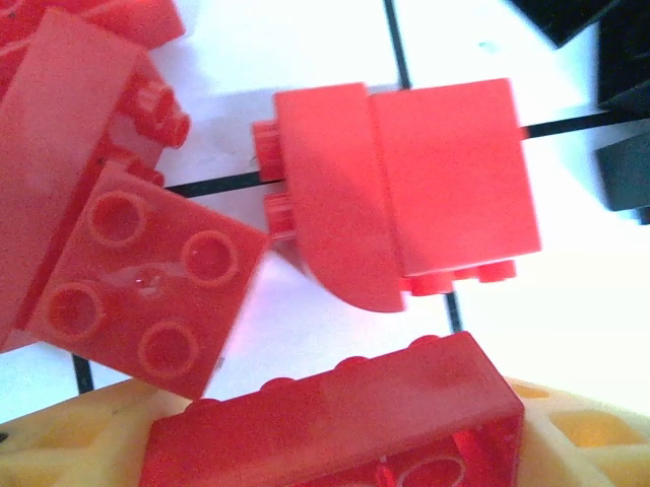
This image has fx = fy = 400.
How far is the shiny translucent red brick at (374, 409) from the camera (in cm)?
6.4
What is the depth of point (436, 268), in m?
0.083
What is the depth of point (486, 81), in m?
0.084
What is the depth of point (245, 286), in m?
0.070
